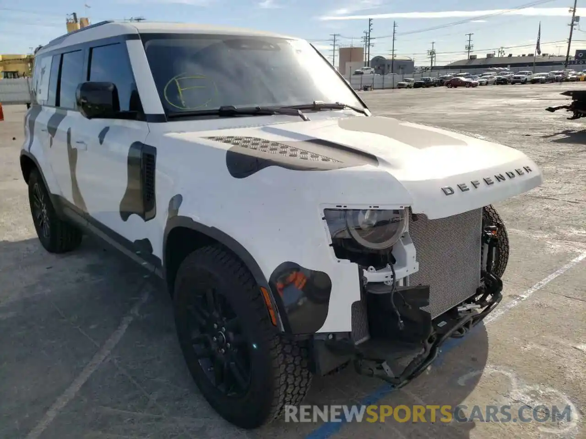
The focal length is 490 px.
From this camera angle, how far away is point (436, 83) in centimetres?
6750

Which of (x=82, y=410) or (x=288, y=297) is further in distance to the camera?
(x=82, y=410)

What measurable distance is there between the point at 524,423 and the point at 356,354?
43.8 inches

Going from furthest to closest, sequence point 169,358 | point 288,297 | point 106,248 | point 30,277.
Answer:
1. point 30,277
2. point 106,248
3. point 169,358
4. point 288,297

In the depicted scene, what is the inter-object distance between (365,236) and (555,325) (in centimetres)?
224

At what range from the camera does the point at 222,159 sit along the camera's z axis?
2.37 metres

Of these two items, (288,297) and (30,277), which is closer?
(288,297)

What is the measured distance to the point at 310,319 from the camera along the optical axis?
2057 mm

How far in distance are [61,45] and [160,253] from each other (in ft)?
8.78

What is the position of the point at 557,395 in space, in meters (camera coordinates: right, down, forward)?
(1.50, 1.00, 2.79)

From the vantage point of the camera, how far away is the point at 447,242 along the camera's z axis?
254cm

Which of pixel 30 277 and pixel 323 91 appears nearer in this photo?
pixel 323 91

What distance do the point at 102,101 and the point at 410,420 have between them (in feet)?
8.29

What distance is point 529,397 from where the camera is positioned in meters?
2.79

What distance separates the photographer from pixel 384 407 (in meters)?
2.71

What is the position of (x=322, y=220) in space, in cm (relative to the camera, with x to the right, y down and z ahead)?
(12, 0, 202)

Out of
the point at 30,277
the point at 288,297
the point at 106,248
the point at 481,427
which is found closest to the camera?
the point at 288,297

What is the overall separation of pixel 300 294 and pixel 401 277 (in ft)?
1.54

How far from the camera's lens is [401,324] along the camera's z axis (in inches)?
84.3

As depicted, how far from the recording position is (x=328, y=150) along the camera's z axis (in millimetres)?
2373

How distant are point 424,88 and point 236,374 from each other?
6590 centimetres

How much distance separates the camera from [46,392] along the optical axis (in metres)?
2.89

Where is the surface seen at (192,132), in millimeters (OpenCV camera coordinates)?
(-583, -505, 2879)
